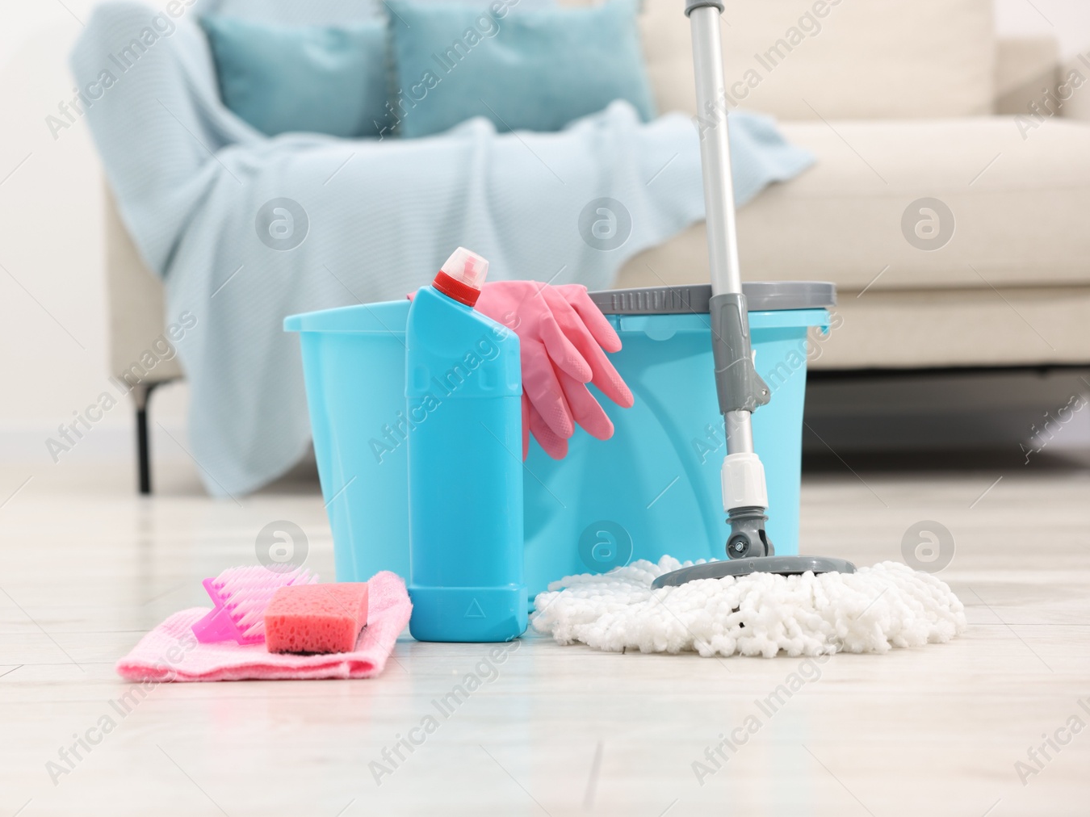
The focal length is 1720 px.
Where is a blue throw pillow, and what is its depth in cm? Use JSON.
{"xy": [513, 64], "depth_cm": 272.5}
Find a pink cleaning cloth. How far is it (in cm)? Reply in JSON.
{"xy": [260, 662], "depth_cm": 124.7}
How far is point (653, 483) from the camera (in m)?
1.474
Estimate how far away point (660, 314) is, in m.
1.455
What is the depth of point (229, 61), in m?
2.670
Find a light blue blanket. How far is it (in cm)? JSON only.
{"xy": [351, 218], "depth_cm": 228.4}
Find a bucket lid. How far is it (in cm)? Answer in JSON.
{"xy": [704, 291], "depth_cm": 144.8}
